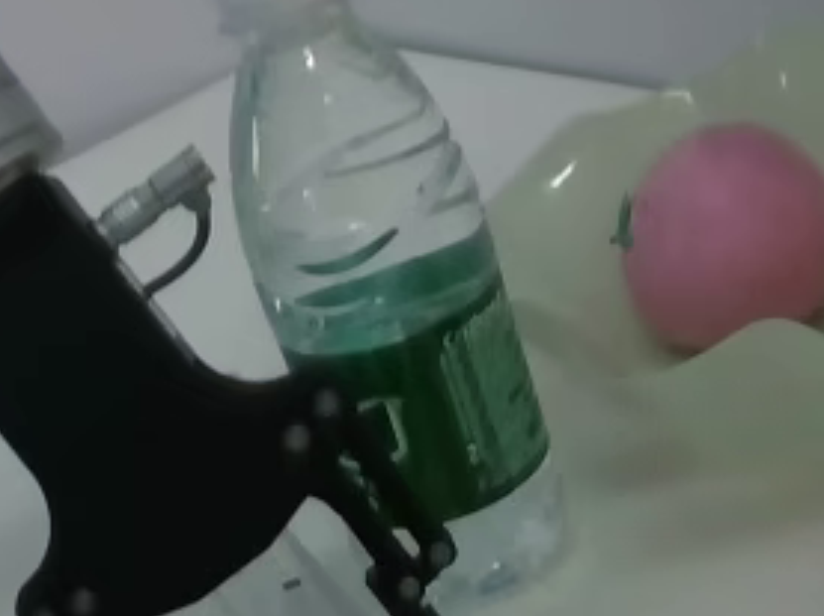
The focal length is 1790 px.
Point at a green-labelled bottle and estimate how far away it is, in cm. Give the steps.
Pixel: (394, 287)
Edge pixels: (253, 285), (484, 214)
Size in pixels = sqrt((484 - 253)^2 + (285 - 214)^2) = 242 px
Physical size: about 5.9 cm
Depth = focal length * physical size / size in pixels = 1790 * 5.9 / 242 = 43.6 cm
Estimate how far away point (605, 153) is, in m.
0.585
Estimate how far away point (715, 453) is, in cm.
48.9
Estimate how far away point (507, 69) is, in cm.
82.9
